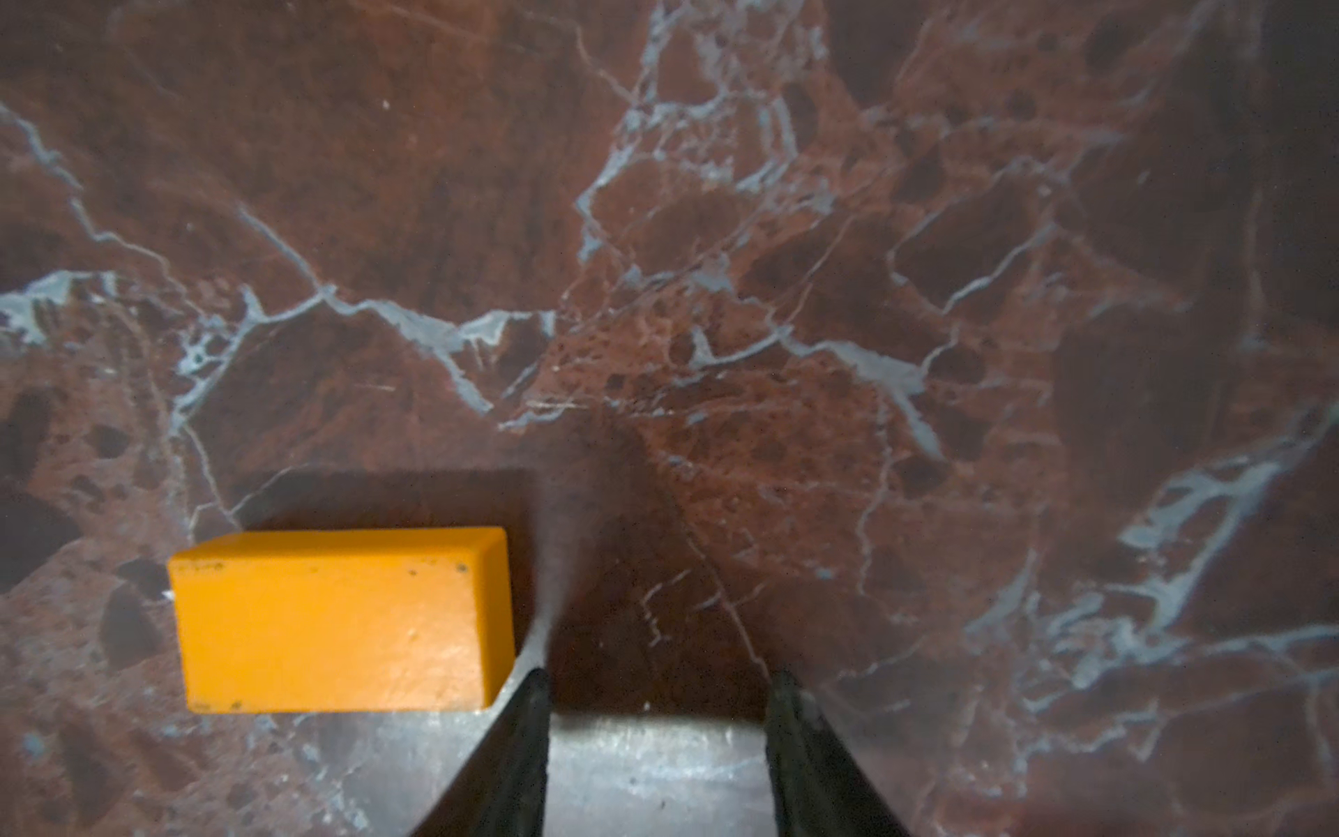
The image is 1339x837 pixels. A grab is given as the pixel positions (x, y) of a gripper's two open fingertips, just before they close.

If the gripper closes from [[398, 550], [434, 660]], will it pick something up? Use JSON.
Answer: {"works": false, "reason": "too_narrow"}

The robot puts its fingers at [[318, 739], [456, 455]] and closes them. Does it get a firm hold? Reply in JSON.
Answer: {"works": true}

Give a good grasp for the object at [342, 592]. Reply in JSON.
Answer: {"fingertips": [[352, 467], [379, 730]]}

